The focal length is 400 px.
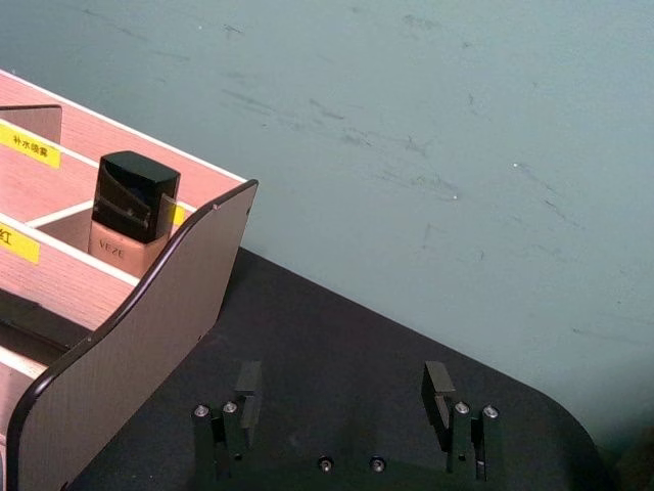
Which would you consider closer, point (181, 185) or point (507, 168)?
point (181, 185)

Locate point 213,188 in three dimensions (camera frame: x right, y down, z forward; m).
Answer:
(-0.082, -0.042, 0.297)

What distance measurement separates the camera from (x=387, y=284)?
0.465m

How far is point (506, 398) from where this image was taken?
16.07 inches

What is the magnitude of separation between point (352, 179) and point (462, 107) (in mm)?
129

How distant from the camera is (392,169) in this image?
0.418 m

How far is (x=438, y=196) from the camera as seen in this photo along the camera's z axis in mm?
416

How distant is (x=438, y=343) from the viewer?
1.461 ft

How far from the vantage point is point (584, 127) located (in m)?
0.359

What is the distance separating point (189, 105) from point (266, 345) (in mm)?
285

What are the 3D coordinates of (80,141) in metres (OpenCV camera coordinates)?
(-0.192, -0.082, 0.313)

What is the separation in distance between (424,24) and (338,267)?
0.866ft

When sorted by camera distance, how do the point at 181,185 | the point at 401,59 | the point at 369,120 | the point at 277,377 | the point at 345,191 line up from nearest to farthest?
the point at 181,185 → the point at 277,377 → the point at 401,59 → the point at 369,120 → the point at 345,191

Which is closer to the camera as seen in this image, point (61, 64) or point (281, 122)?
point (281, 122)

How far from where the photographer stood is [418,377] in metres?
0.386

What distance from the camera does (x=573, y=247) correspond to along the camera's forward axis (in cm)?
39.8

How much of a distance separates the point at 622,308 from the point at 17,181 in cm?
54.2

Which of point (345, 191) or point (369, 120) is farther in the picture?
point (345, 191)

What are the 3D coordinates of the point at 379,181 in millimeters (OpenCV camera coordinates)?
(58, -68, 426)

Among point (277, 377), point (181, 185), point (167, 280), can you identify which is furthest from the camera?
point (277, 377)

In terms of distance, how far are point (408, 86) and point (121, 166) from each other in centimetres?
27.9

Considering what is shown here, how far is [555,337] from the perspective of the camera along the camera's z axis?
435 mm

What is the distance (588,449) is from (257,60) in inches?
19.99
